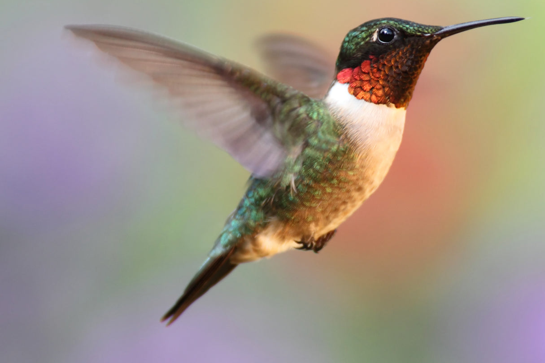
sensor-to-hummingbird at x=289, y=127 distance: 17.1 centimeters
